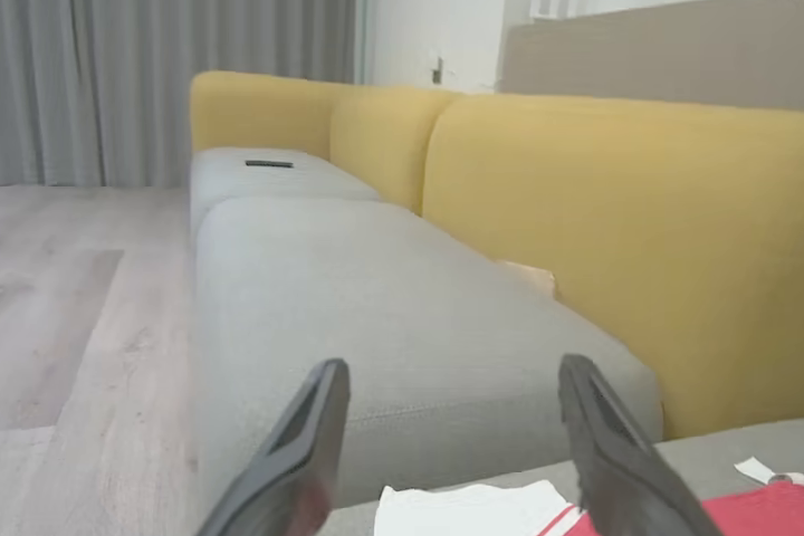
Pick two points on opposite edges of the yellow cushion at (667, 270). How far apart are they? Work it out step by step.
Actual span ≈ 41.8 cm
Endpoints: (659, 381), (680, 104)
Apparent span = √((680 - 659)² + (381 - 104)²) = 278 px
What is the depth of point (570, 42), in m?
1.451
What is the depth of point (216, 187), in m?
1.578
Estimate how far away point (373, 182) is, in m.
1.979
